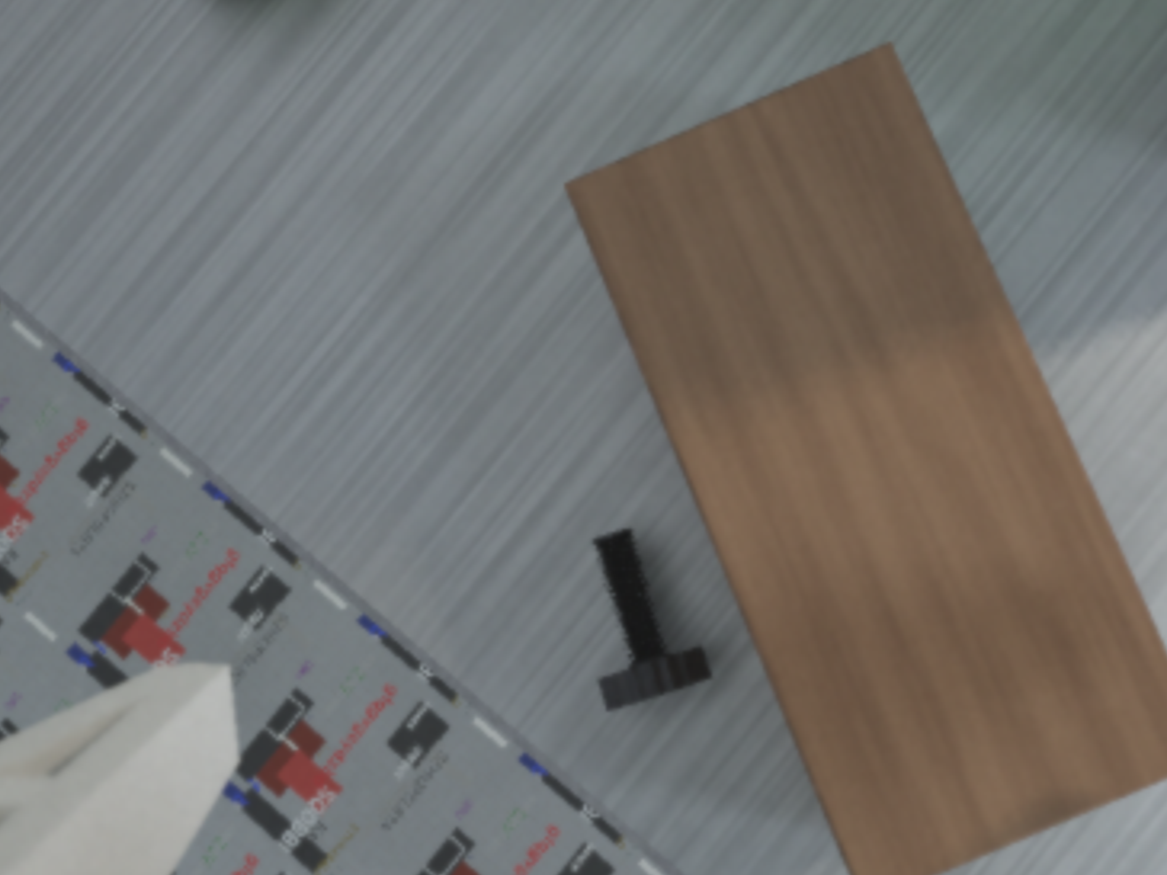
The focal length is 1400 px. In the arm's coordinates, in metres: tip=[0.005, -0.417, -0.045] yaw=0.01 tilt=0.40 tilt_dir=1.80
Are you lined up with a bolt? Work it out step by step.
Bolt: pixel (642, 633)
Spot straight below the gripper: (880, 687)
Gap right in the image ~ -0.031 m
Gap up in the image ~ 0.004 m
Image right, in the arm's axes = (cos(yaw), sin(yaw)) = (cos(0.01), sin(0.01)) = (1.000, 0.010)
Image up, in the arm's axes = (-sin(yaw), cos(yaw)) = (-0.010, 1.000)
Move = gap right * image right + gap up * image up = -0.031 * (1.000, 0.010) + 0.004 * (-0.010, 1.000) = (-0.031, 0.004) m
Target = tip + move = (0.005, -0.417) + (-0.031, 0.004) = (-0.026, -0.413) m
Length of the move = sqrt((-0.031)**2 + 0.004**2) = 0.031 m
Lined up (within 0.02 m)? 0.031 >= 0.02, so no
